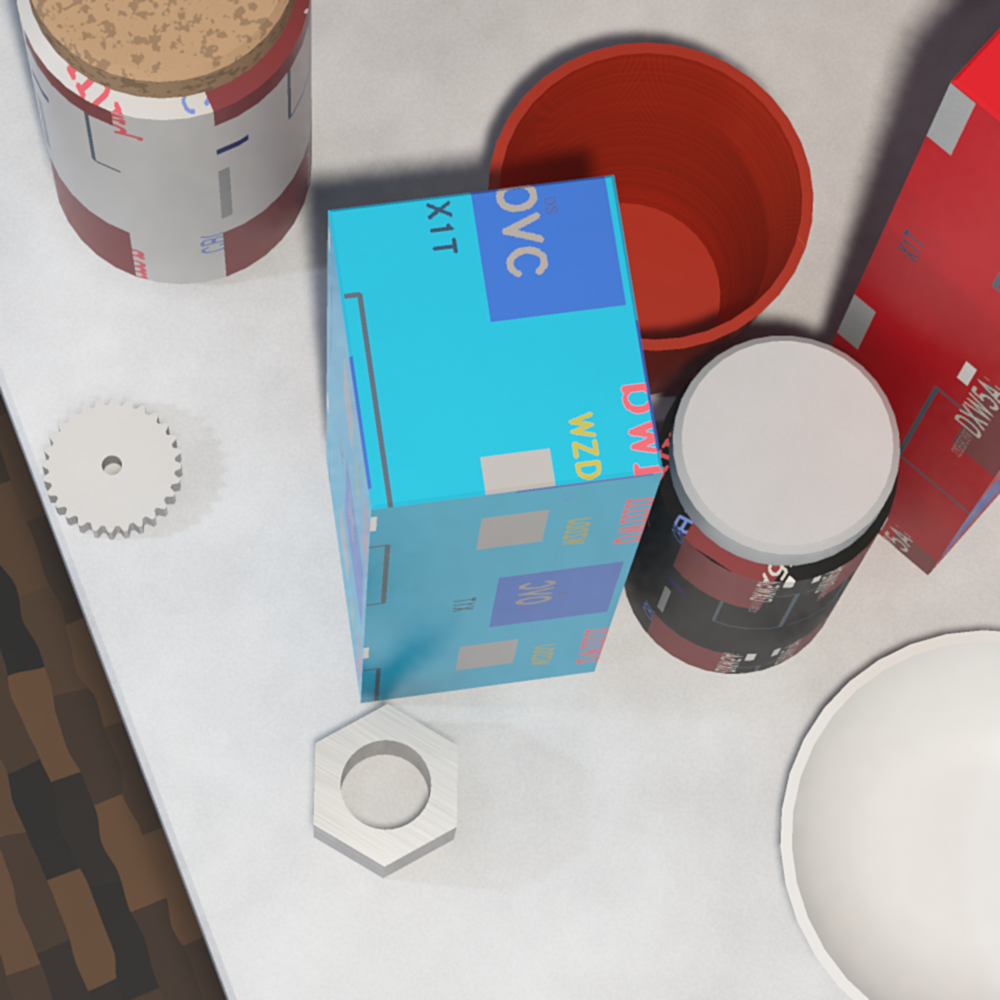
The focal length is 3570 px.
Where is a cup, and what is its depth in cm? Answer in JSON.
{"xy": [675, 186], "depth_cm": 101.2}
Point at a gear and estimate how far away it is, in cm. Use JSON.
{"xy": [122, 490], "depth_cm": 99.3}
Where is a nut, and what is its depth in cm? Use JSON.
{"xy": [403, 744], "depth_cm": 96.7}
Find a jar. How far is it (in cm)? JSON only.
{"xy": [763, 503], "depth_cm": 87.3}
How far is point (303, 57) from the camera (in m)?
0.917
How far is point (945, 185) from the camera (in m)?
0.787
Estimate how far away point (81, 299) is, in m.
1.016
